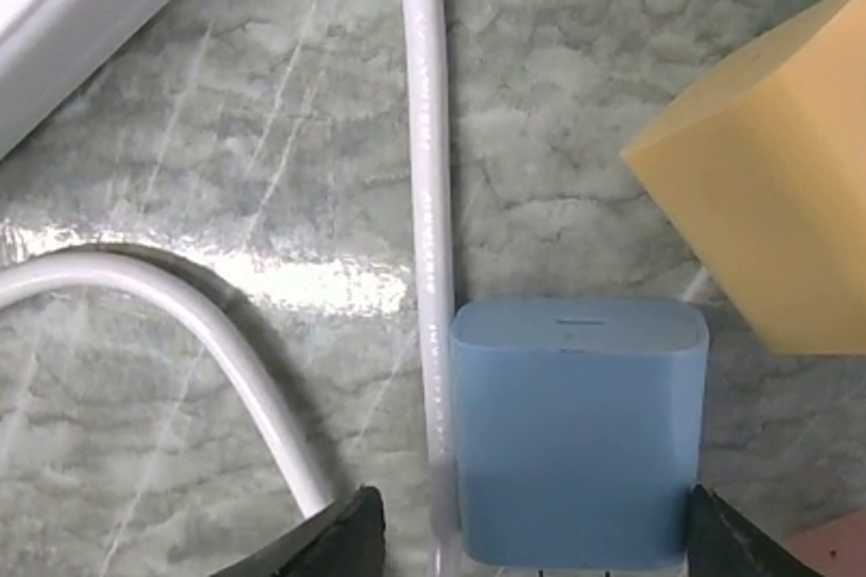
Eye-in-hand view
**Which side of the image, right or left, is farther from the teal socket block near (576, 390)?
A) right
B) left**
B

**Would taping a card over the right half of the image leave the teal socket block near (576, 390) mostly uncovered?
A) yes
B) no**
B

